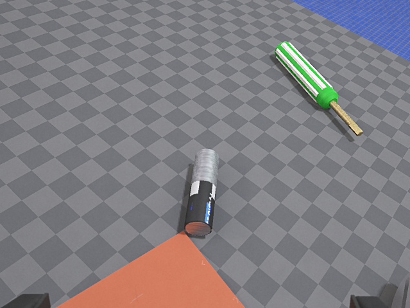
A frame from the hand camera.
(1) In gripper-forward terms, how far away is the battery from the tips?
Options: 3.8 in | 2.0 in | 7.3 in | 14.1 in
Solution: 3.8 in
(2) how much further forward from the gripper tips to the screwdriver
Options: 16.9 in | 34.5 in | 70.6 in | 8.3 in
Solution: 8.3 in
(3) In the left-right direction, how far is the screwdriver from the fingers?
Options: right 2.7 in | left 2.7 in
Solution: right 2.7 in
